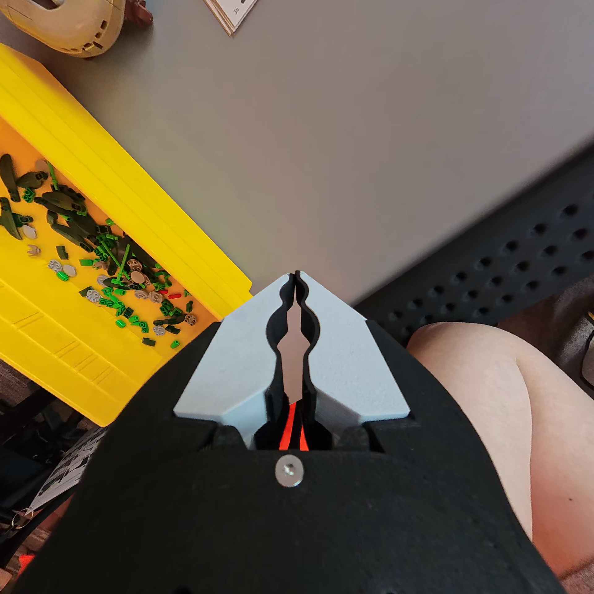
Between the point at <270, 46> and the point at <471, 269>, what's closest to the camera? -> I'd say the point at <270, 46>.
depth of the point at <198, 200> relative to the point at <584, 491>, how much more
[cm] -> 10.5 cm farther.
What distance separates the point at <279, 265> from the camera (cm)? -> I'd estimate 27.1 cm.
